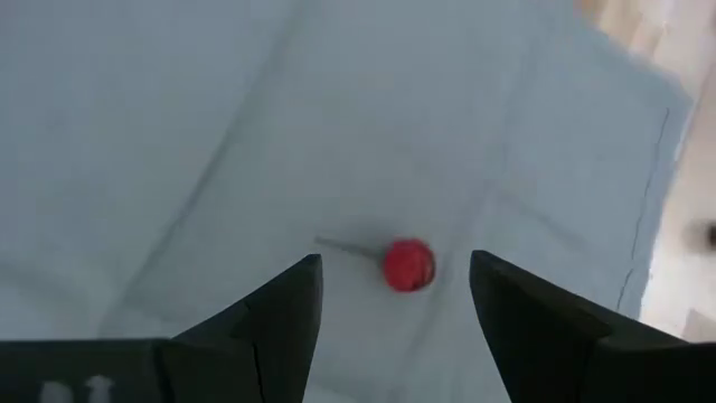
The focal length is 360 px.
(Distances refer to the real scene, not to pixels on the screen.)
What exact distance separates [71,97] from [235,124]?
2.29 inches

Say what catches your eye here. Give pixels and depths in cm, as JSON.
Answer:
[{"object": "red cherry", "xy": [407, 265], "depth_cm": 15.5}]

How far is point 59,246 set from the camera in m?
0.127

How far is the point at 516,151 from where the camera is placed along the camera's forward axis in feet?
0.617

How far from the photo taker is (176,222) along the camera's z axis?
13.8 centimetres

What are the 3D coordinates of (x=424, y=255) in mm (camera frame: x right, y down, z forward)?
(28, 22, 159)

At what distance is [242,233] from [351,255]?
0.152ft

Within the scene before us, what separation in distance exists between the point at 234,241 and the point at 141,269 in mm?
34

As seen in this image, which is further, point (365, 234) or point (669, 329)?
point (669, 329)

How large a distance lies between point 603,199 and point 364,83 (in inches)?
5.87

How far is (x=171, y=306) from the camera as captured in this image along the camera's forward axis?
13.5cm

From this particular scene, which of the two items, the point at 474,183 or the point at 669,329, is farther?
the point at 669,329

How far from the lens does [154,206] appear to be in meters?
0.137

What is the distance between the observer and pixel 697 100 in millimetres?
233

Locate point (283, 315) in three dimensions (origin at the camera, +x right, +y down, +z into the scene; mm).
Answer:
(-15, 21, 70)

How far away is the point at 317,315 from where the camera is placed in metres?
0.095

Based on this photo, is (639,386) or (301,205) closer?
(639,386)

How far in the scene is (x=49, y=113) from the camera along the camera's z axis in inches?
5.12
